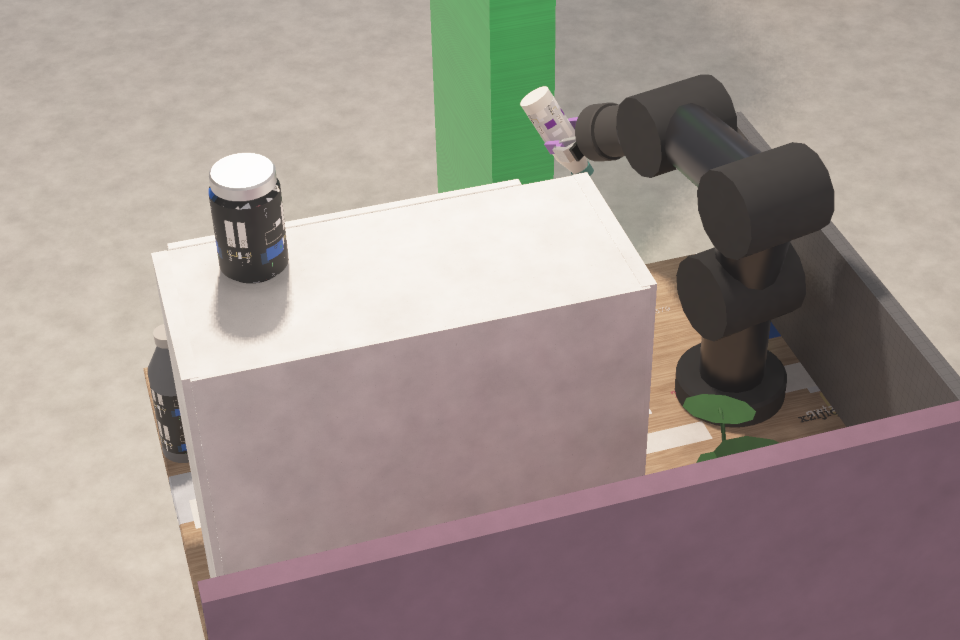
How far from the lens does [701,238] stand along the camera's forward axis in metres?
3.62

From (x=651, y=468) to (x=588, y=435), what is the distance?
38.1 centimetres

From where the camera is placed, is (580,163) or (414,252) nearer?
(414,252)

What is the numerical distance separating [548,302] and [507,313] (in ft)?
0.13

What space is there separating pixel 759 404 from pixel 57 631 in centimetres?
139.1

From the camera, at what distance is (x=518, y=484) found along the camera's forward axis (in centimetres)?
160.9

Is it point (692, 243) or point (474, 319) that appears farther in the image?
point (692, 243)

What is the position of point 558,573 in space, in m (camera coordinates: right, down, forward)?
(0.056, 0.181, 1.165)

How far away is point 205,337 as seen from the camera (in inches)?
57.36

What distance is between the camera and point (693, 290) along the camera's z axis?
1.94 metres

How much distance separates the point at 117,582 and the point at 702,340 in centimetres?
132.6

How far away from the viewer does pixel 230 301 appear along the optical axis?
149.7cm

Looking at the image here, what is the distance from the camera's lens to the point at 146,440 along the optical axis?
3.15m

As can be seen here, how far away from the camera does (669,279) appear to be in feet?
7.36

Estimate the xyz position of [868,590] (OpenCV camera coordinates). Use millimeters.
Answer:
(308, 214, 1291)

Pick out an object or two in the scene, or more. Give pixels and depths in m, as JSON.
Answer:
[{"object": "jar", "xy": [248, 218], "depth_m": 1.463}]

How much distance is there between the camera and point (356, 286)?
151.0cm
